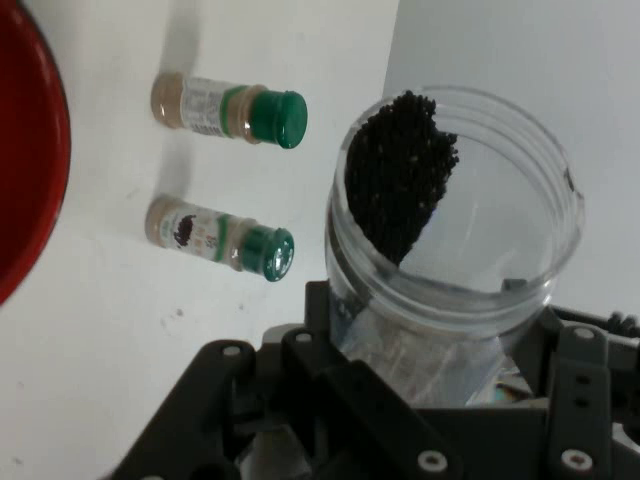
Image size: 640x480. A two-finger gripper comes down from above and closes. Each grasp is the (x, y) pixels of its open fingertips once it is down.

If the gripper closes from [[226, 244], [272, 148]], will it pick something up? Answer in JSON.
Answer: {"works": false, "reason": "misses"}

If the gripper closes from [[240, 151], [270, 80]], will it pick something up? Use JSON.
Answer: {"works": true}

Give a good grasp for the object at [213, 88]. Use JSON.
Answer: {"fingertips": [[249, 160], [261, 67]]}

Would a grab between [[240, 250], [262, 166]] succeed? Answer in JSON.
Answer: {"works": false, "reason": "finger_hits_object"}

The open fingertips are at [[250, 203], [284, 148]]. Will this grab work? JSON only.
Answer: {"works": false, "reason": "finger_hits_object"}

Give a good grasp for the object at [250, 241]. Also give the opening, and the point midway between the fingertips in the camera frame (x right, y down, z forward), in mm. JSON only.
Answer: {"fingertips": [[235, 287], [257, 204]], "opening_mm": 60, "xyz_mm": [-52, 5, 418]}

